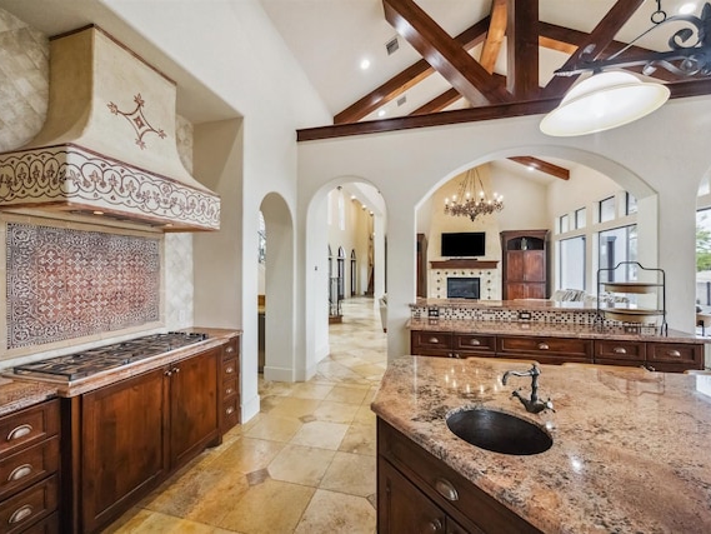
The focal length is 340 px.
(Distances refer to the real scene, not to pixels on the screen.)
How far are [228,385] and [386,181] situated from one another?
2.81m

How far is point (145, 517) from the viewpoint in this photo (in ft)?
6.54

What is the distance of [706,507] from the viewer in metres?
0.84

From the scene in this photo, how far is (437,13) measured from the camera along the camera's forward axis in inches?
178

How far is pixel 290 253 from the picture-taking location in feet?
14.2

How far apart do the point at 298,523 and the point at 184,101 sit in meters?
3.33

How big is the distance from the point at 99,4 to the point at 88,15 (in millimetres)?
161

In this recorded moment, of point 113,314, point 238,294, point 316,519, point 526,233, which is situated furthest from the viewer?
point 526,233

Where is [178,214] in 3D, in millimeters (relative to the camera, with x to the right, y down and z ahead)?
(-1258, -372, 2344)

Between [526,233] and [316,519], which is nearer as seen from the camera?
[316,519]

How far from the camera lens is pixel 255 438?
2.97m

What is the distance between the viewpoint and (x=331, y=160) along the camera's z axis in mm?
4327

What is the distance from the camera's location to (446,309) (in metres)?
4.01

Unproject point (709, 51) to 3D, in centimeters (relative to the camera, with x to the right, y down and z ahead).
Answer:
(168, -103, 167)

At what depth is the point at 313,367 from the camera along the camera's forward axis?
15.3 feet

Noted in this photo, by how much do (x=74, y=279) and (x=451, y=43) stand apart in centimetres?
452

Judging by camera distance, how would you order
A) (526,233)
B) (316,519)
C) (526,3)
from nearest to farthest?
(316,519)
(526,3)
(526,233)

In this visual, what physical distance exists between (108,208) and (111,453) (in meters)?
1.38

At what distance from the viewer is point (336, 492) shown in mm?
2274

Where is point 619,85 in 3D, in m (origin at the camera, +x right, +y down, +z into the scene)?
(1.15, -0.79, 1.52)

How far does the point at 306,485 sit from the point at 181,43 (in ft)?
10.8

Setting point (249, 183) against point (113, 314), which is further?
point (249, 183)

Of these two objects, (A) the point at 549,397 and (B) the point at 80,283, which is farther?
(B) the point at 80,283
